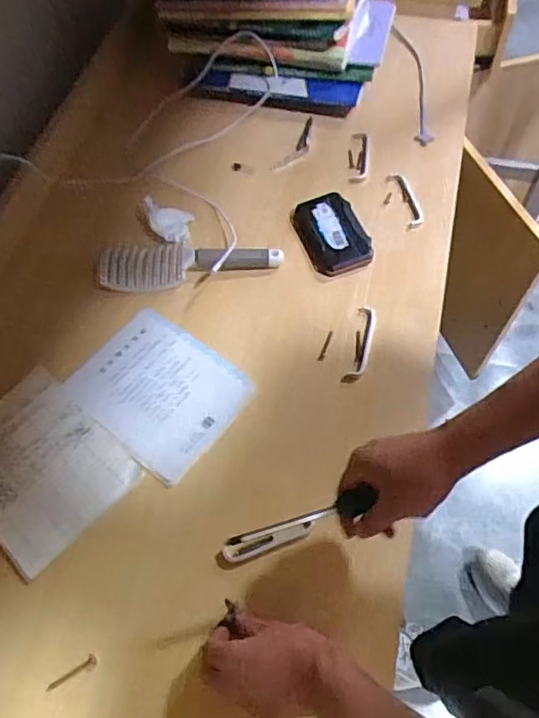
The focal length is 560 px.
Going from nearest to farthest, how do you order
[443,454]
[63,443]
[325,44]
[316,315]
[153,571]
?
[443,454] < [153,571] < [63,443] < [316,315] < [325,44]

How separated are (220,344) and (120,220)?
0.267 m

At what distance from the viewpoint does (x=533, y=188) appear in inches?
46.66

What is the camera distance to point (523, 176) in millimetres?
1213

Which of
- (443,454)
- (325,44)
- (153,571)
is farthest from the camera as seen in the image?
(325,44)

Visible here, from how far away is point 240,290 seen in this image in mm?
723

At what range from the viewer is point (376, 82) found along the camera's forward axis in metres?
0.876

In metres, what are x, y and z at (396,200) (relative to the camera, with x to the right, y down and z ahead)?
(0.179, -0.223, 0.786)

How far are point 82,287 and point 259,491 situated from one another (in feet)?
1.467

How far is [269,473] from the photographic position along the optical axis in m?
0.633

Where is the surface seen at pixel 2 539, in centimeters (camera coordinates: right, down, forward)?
(-27.8, 18.9, 58.2)

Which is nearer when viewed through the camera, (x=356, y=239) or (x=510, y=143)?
(x=356, y=239)

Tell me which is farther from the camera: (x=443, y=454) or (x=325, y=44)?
(x=325, y=44)

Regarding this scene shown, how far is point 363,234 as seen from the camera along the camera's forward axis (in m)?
0.740

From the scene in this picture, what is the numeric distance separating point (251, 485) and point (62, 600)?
0.221m

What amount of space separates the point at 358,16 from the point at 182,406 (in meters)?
0.666

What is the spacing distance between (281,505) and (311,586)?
0.301 feet

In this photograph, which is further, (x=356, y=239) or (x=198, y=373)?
(x=356, y=239)

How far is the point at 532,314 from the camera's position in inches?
56.62

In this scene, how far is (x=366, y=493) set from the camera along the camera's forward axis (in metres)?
0.477

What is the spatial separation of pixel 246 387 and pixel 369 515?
9.25 inches

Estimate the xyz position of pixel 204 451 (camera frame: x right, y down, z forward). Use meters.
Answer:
(-0.073, 0.104, 0.624)

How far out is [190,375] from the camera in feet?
2.180
